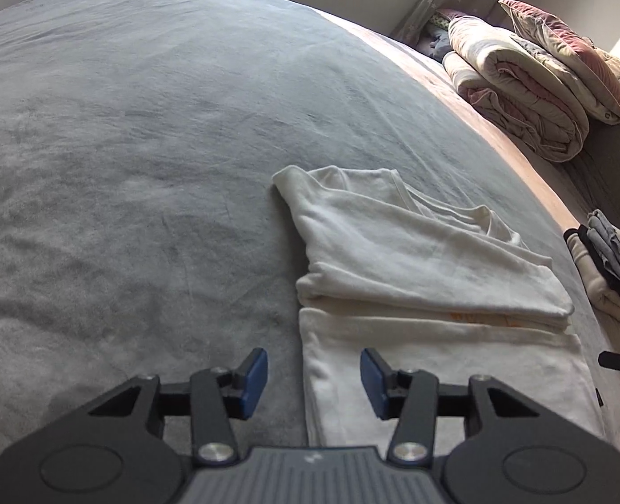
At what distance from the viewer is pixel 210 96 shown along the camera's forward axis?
0.344 metres

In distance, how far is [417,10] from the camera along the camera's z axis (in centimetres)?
173.0

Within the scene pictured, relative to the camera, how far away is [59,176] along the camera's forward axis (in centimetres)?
20.2

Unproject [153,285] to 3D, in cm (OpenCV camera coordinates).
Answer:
(-9.4, 1.9, 18.3)

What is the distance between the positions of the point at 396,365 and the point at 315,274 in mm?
81

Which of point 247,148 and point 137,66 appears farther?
point 137,66

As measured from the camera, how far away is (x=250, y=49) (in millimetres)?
501

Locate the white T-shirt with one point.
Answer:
[411,275]

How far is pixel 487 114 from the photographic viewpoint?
0.877 meters

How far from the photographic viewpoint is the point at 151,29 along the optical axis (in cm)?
45.2

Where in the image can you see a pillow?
(571, 58)

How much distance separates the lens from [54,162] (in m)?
0.206

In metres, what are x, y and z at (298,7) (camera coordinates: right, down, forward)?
(-0.044, -0.942, 1.021)

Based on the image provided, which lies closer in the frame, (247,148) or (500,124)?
(247,148)

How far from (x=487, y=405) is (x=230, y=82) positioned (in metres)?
0.434

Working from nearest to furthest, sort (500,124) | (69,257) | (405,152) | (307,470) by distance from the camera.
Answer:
(307,470)
(69,257)
(405,152)
(500,124)

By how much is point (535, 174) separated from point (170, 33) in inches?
35.10

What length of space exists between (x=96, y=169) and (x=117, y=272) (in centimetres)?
10.3

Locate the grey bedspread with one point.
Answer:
(140, 164)

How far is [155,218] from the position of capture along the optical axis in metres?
0.215
